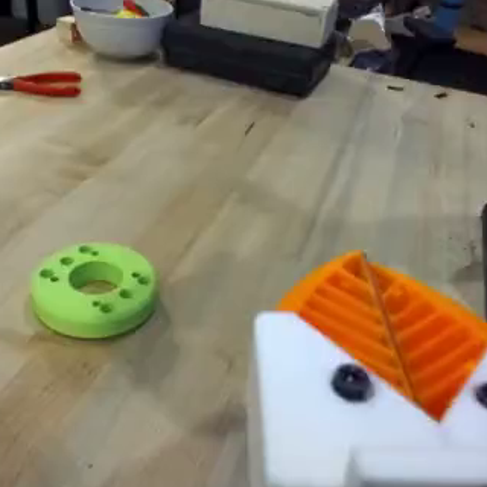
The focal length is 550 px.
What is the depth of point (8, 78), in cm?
71.5
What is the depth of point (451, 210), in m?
0.572
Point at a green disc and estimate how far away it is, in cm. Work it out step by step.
Location: (96, 282)
Edges: (31, 291), (155, 291)
Size in the image = 155 - 31 = 124 px
Physical size ≈ 8.5 cm
Depth = focal length · physical size / size in the image = 550 · 8.5 / 124 = 37.7 cm
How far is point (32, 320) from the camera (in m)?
0.384
